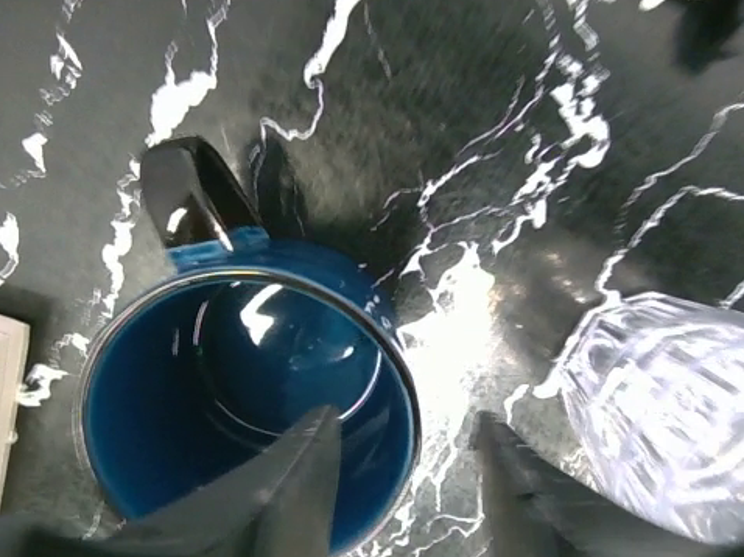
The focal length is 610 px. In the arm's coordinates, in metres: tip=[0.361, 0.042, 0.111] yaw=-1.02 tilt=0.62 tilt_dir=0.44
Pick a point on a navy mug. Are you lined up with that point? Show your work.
Navy mug: at (266, 329)
Where the gripper would land, going straight down: (393, 333)
Offset right in the image ≈ -0.048 m
Offset up in the image ≈ 0.005 m
Image right, in the arm's axes = (cos(yaw), sin(yaw)) = (cos(-1.02), sin(-1.02)) = (0.523, -0.852)
Image up, in the arm's axes = (-sin(yaw), cos(yaw)) = (0.852, 0.523)
Move = offset right × image right + offset up × image up = -0.048 × (0.523, -0.852) + 0.005 × (0.852, 0.523) = (-0.021, 0.044) m
New position = tip + move = (0.361, 0.042) + (-0.021, 0.044) = (0.340, 0.086) m
Length of the move = √((-0.021)² + 0.044²) = 0.049 m
Lined up (within 0.02 m)? 0.049 ≥ 0.02, so no
